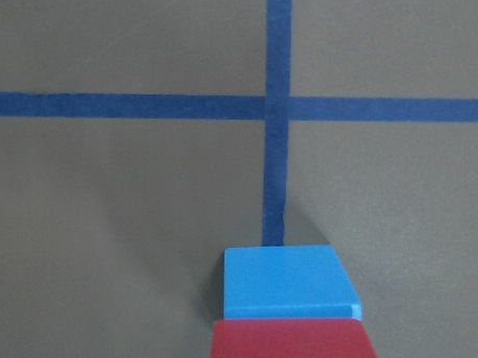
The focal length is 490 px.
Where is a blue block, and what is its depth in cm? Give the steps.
Location: (271, 281)
Opposite edges: (225, 281), (351, 282)
Span in the image = √((351 − 225)² + (282 − 281)²) = 126 px
Actual span ≈ 4.8 cm
Depth = focal length × actual span / span in the image = 490 × 4.8 / 126 = 18.7 cm
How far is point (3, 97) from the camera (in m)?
0.20
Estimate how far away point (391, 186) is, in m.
0.21
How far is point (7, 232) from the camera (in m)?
0.21
